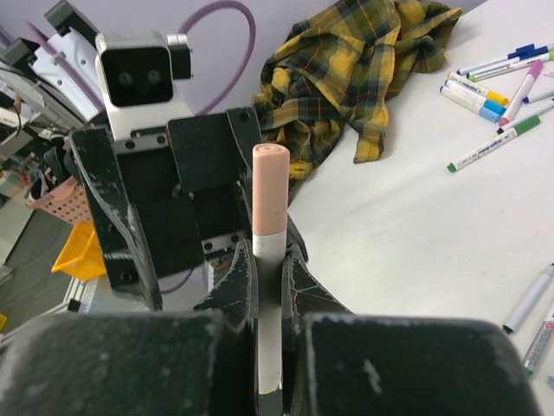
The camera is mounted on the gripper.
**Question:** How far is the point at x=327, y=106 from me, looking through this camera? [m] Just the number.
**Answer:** 0.60

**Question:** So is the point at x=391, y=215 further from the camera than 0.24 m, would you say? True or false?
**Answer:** True

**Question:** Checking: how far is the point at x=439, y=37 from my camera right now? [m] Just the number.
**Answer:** 0.60

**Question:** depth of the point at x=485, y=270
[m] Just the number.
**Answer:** 0.36

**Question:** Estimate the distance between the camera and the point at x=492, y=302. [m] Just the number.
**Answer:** 0.34

